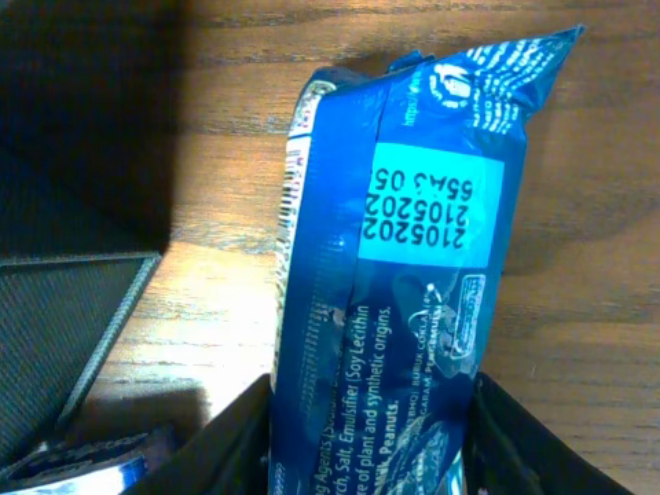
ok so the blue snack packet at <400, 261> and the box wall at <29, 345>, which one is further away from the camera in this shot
box wall

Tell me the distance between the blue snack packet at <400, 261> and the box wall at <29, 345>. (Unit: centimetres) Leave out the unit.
7.9

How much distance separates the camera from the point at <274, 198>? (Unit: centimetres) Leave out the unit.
11.4

